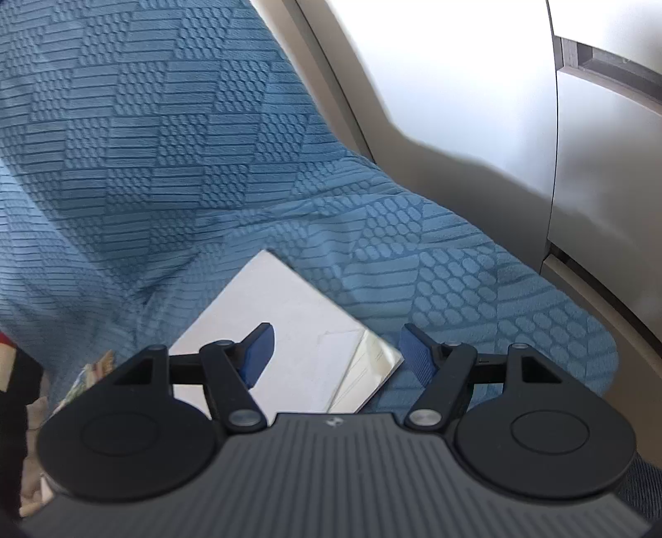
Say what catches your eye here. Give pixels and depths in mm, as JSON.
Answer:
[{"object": "booklet", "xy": [286, 331], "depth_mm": 230}]

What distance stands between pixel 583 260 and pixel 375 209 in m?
0.223

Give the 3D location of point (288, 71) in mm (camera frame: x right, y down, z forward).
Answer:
(-50, -207, 288)

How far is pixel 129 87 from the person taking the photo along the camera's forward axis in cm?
23.1

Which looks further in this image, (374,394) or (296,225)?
(296,225)

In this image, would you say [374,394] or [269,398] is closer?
[374,394]

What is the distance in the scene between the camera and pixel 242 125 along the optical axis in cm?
30.9

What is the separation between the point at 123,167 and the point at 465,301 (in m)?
0.360

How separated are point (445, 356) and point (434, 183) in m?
0.376

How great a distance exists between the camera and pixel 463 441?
47mm

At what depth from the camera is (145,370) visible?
0.073m

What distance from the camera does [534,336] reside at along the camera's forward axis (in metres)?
0.151

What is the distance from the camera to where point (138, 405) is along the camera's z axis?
53 mm

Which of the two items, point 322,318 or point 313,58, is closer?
point 322,318

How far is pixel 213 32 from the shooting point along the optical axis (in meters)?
0.236

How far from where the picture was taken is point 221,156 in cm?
32.0

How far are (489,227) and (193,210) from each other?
37.8cm

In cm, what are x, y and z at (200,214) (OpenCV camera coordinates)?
(-16.4, -5.5, 34.7)
